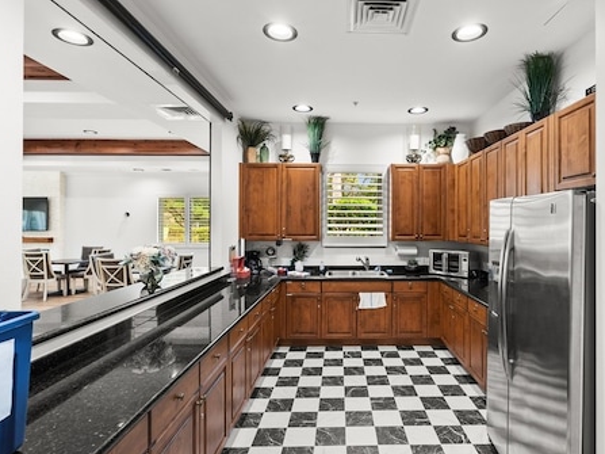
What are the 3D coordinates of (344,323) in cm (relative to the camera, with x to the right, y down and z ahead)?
(55, 119, 448)

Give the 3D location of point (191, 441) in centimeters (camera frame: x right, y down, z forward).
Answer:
(-52, 103, 185)

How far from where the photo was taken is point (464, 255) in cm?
415

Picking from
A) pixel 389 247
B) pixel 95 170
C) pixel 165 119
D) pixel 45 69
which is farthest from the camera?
pixel 389 247

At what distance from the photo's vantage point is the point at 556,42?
2.44 metres

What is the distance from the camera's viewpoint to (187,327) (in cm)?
238

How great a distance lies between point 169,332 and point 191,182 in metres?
2.70

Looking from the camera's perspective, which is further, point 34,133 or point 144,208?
point 144,208

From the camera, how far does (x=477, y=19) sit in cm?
224

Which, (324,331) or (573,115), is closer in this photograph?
(573,115)

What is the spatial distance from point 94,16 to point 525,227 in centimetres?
258

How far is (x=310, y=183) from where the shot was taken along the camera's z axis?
15.6 ft

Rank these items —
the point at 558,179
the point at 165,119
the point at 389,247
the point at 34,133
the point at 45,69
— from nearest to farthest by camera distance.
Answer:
the point at 34,133 → the point at 558,179 → the point at 45,69 → the point at 165,119 → the point at 389,247

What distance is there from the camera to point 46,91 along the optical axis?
7.78 ft

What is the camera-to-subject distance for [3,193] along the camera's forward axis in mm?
1516

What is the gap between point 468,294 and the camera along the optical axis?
331 cm

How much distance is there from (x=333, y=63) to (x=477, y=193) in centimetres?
198

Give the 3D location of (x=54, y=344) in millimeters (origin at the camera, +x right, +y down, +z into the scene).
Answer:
(-1105, 536, 1829)

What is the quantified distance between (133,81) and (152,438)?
2.39 metres

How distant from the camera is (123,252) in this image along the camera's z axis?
2.86 m

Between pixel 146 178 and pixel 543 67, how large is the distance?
450cm

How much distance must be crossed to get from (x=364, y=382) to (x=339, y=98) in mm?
2961

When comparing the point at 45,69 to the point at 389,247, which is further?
the point at 389,247
